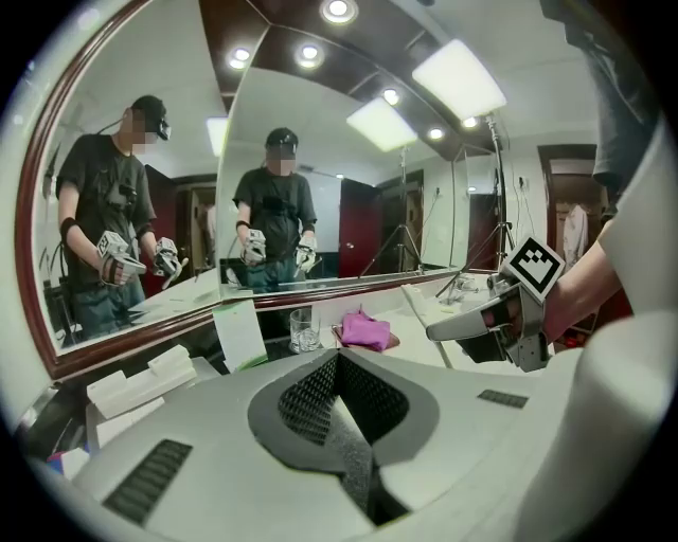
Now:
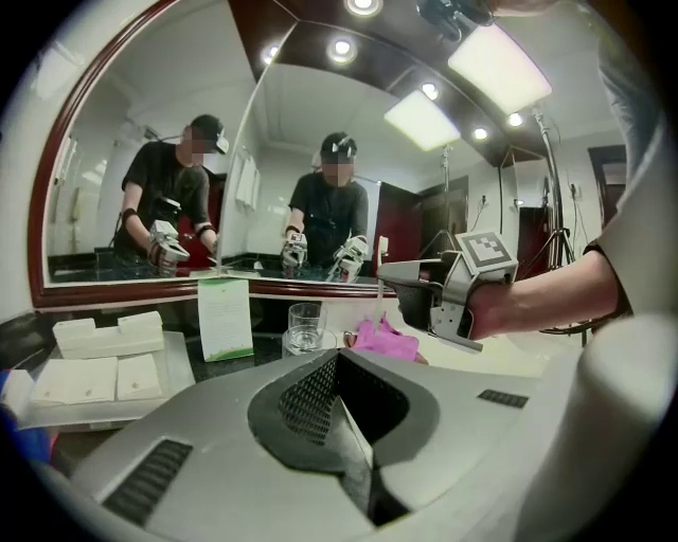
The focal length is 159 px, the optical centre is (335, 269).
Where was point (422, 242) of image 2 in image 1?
[383, 232]
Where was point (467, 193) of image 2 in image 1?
[422, 184]
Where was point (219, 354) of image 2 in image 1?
[241, 365]
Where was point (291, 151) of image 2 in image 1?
[251, 150]
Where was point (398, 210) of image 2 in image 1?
[360, 203]
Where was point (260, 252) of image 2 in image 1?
[228, 257]
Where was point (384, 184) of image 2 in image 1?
[345, 179]
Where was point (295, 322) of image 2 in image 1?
[295, 326]
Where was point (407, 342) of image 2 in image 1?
[381, 326]
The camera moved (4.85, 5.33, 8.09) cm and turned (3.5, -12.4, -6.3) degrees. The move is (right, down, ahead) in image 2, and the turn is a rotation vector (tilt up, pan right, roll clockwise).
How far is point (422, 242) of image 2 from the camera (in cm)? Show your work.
In image 1: (383, 232)
Lens distortion: small
Without the rotation = (383, 232) rotated by (-3.5, 12.4, 6.3) degrees = (427, 247)
Parallax in x = 427 - 422 = 5 px, too small to triangulate
Estimated depth ≈ 203.3 cm
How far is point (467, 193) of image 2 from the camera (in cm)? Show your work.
In image 1: (422, 184)
Lens distortion: too large to triangulate
Estimated depth ≈ 129.6 cm
